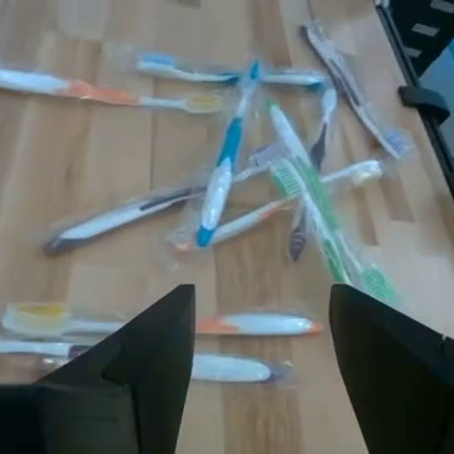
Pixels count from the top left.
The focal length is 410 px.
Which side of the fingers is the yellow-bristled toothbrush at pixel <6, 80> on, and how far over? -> Estimate: 16.8 cm left.
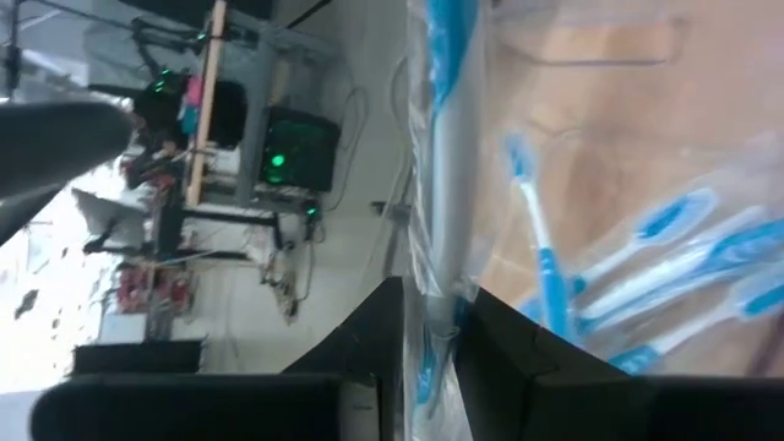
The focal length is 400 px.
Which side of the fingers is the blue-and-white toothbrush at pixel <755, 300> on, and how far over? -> Estimate: 11.4 cm right.
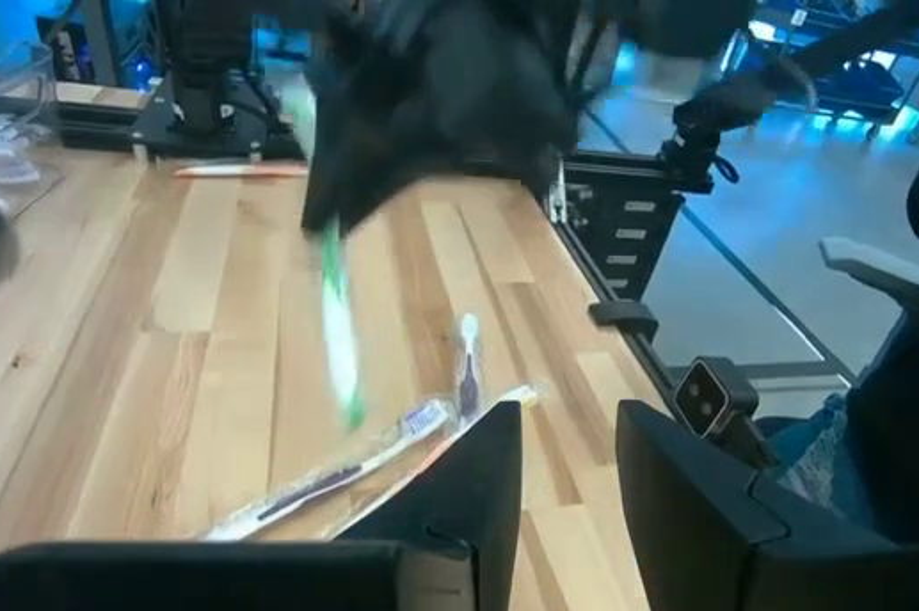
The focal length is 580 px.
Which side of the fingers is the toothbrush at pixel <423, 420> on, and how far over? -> Estimate: 7.5 cm left.
